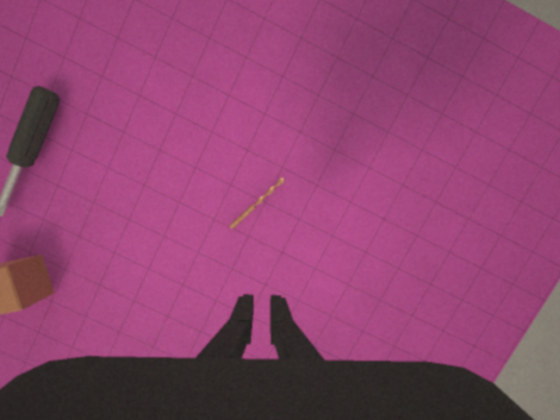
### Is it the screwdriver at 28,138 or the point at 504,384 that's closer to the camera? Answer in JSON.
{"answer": "screwdriver at 28,138"}

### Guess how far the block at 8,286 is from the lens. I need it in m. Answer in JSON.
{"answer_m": 0.213}

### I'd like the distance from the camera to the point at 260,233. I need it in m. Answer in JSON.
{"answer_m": 0.251}

